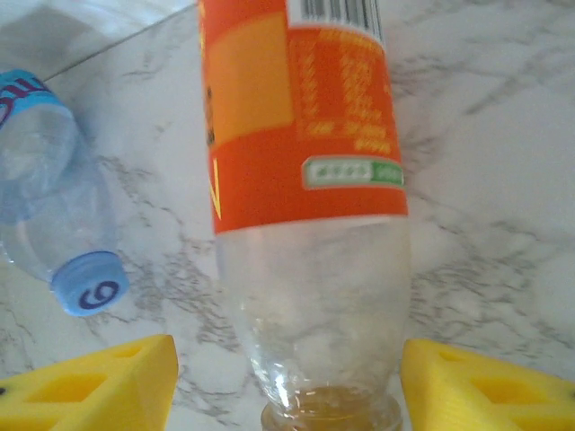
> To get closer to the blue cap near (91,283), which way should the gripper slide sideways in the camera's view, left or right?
left
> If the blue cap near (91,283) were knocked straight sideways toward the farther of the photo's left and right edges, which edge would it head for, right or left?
right
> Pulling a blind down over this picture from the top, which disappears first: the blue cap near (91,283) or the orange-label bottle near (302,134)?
the orange-label bottle
